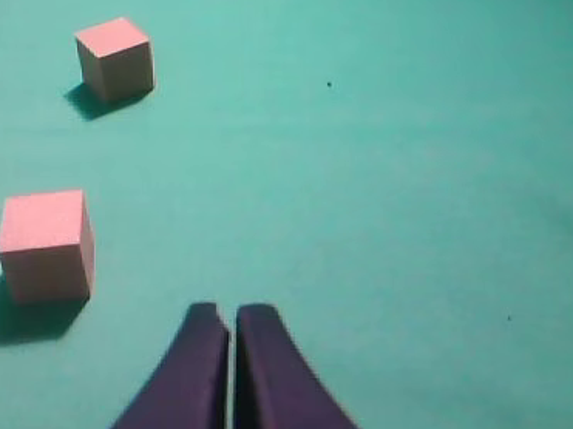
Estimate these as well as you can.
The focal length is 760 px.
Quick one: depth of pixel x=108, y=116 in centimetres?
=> 35.6
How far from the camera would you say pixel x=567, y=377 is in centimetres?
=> 25.6
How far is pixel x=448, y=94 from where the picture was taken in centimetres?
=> 36.4
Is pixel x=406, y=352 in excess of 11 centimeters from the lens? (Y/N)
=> Y
